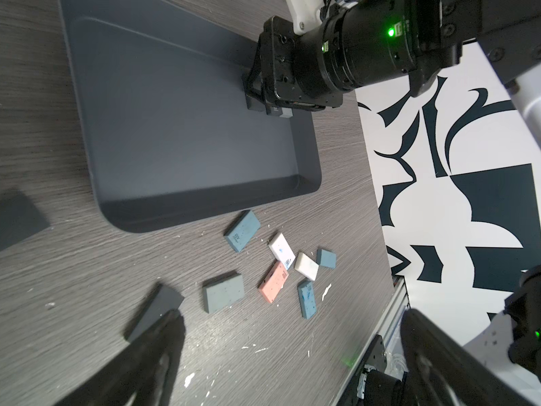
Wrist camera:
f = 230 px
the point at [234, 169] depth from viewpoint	28.7 cm.
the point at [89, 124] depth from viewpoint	19.6 cm.
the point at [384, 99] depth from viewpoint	57.3 cm.
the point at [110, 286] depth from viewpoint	19.8 cm.
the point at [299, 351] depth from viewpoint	33.9 cm.
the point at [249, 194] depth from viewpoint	29.9 cm.
